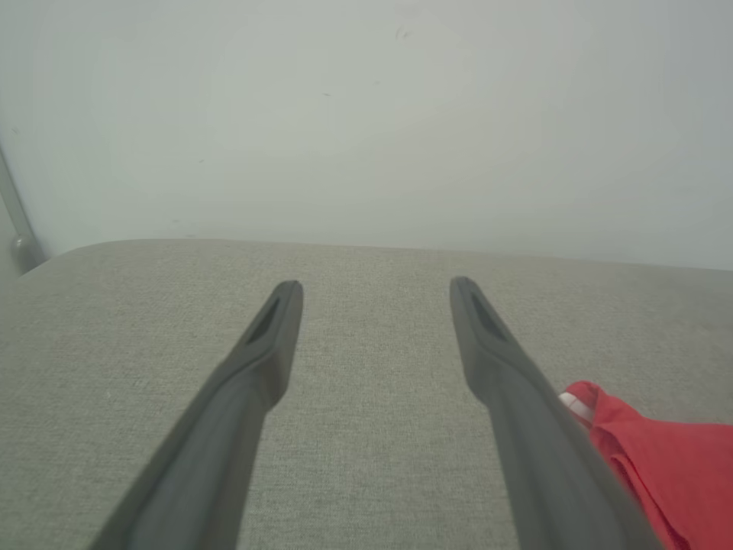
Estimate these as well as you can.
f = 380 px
Question: The pale wall at column 395, row 115 is it farther from camera than the spot at pixel column 62, row 302?
Answer: Yes

Question: The spot at pixel column 151, row 290 is it farther from camera than the spot at pixel column 7, row 98?
Answer: No

Question: The spot at pixel column 432, row 399 is it farther from camera than the spot at pixel column 730, row 183?
Answer: No

Question: The spot at pixel column 658, row 84 is it farther from camera than the spot at pixel column 356, row 295?
Answer: Yes

Question: What's the spatial distance between the pale wall at column 395, row 115 and the spot at pixel column 658, row 84 (centimetres)? Reply in plain English.
Answer: I get 41.9 centimeters.

